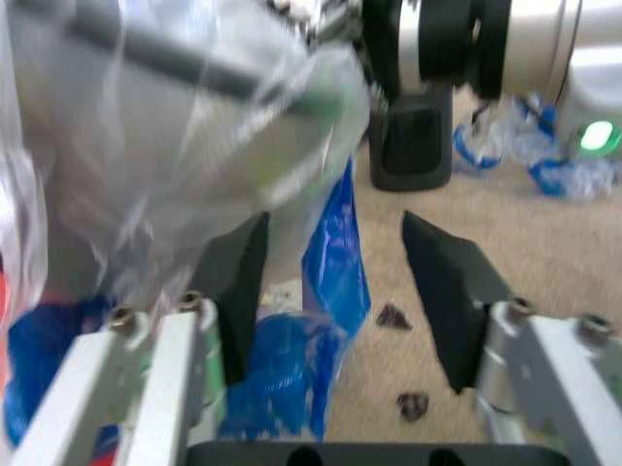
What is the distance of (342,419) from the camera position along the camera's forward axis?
42.5 centimetres

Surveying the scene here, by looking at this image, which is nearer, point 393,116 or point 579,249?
point 579,249

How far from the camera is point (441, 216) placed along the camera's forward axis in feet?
2.450

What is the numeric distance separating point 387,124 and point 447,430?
59.1cm

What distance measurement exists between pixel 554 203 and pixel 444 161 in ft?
0.812

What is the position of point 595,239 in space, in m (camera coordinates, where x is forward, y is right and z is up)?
(0.577, 0.525, -0.002)

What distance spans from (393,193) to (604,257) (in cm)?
44.6

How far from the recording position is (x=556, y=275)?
0.534 metres

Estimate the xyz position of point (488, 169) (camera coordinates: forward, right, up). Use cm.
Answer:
(86.6, 49.3, 14.0)

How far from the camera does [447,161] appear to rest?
2.731 feet

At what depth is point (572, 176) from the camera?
0.671m

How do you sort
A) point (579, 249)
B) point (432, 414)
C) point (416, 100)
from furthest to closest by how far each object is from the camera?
point (416, 100)
point (579, 249)
point (432, 414)

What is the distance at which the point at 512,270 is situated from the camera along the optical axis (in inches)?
22.26

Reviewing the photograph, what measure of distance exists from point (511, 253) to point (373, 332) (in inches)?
11.88

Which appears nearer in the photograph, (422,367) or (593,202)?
(422,367)

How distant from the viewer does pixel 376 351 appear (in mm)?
496

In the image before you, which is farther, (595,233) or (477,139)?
(477,139)

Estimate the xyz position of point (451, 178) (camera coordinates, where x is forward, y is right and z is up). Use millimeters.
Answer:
(872, 394, 123)

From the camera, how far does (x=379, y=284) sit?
2.006 feet

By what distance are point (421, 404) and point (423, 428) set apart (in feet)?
0.090

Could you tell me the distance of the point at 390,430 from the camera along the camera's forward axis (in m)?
0.404

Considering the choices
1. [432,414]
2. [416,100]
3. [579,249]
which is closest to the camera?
[432,414]

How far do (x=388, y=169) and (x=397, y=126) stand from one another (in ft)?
0.297
